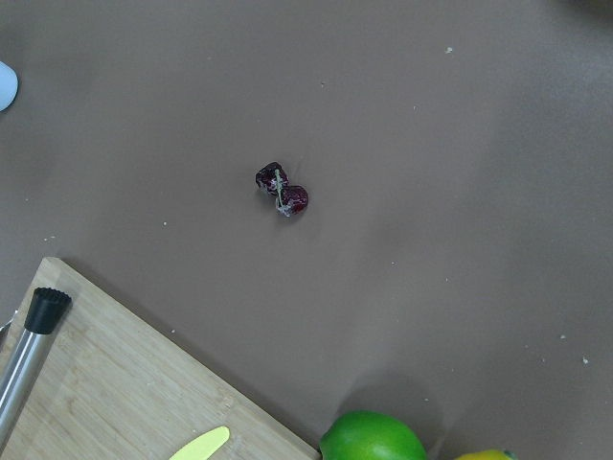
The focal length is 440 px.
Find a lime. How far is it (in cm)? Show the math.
Position in the image: (362, 435)
Endpoints: (324, 435), (415, 435)
Span in pixels = 415 - 324 = 91 px
Real span ~ 6.1 cm
Distance from the camera = focal length * real span / span in pixels = 440 * 6.1 / 91 = 29.5 cm
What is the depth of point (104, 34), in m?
0.486
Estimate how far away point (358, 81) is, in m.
0.376
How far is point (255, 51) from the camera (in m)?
0.416
